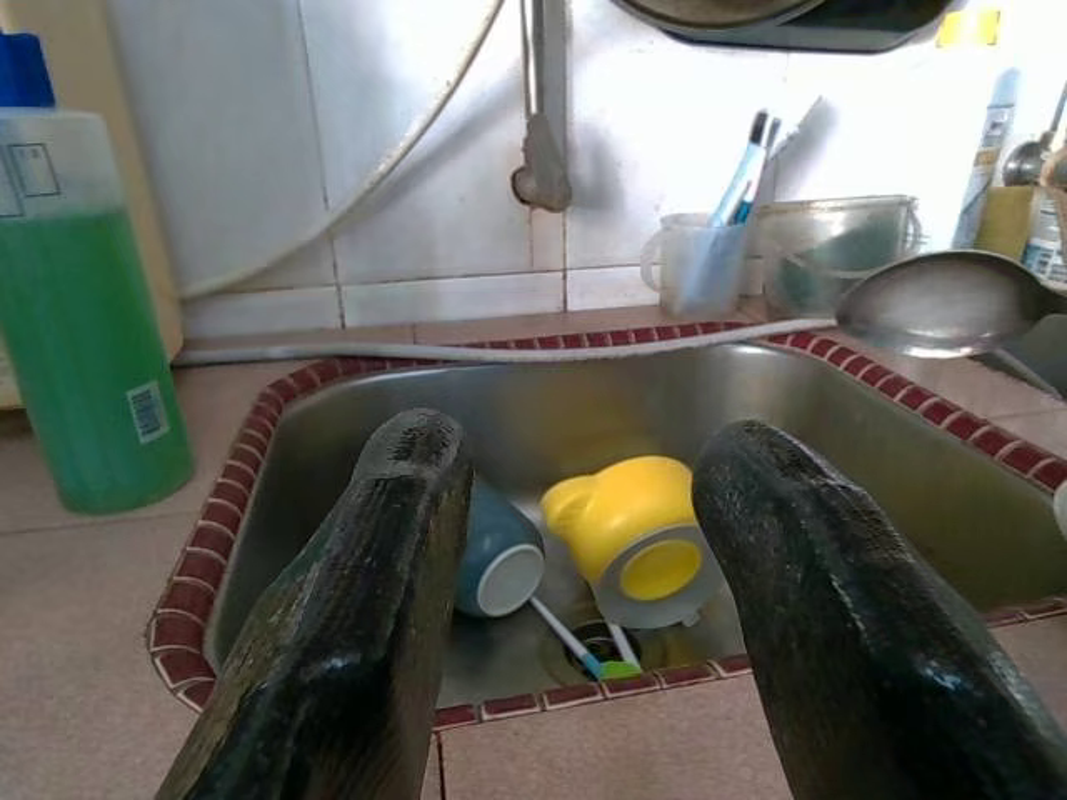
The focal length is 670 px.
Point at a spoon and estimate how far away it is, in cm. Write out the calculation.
Location: (951, 304)
Edge pixels: (951, 250), (951, 357)
Apparent size = 357 − 250 = 107 px
Actual size ≈ 3.2 cm
Depth = focal length × actual size ÷ apparent size = 670 × 3.2 ÷ 107 = 20.0 cm
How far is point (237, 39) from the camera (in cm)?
45.2
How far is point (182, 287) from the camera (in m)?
0.500
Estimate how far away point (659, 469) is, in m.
0.437
